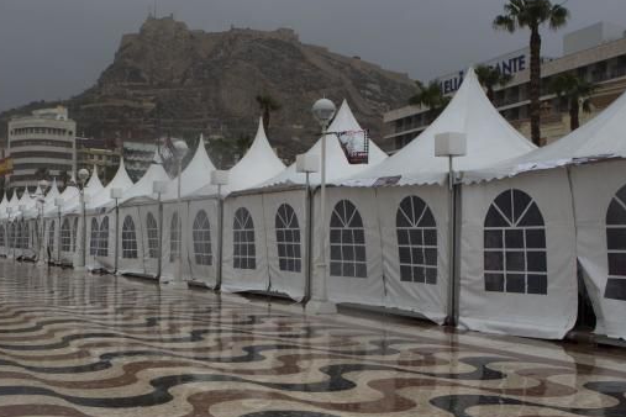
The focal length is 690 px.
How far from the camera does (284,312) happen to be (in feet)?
35.5

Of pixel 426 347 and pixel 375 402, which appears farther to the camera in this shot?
pixel 426 347

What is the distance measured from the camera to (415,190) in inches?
402

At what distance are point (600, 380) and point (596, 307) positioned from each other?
7.50ft

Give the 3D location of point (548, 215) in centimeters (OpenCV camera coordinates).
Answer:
(272, 9, 866)

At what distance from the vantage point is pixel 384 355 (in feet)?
22.8

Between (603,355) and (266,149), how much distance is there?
34.8 ft

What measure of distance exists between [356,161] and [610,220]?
162 inches

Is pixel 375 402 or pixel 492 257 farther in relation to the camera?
pixel 492 257

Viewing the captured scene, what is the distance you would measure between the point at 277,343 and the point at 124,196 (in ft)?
45.1

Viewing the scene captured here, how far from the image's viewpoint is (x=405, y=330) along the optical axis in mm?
9124

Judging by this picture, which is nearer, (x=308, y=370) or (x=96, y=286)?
(x=308, y=370)

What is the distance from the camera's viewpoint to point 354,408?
4.64 m

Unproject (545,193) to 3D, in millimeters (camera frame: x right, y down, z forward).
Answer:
(2681, -169, 8688)

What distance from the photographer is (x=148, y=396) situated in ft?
15.6

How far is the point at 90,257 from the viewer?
21973 mm

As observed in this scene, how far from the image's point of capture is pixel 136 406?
445 centimetres

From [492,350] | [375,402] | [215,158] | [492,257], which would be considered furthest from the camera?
[215,158]

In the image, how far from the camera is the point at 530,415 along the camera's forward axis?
15.5 ft

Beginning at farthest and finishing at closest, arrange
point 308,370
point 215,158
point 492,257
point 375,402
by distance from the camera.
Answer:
point 215,158 → point 492,257 → point 308,370 → point 375,402

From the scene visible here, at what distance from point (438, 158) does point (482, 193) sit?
1.67 metres

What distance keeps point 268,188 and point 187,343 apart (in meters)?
5.97

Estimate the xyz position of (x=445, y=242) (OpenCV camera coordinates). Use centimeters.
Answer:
(174, 47, 975)
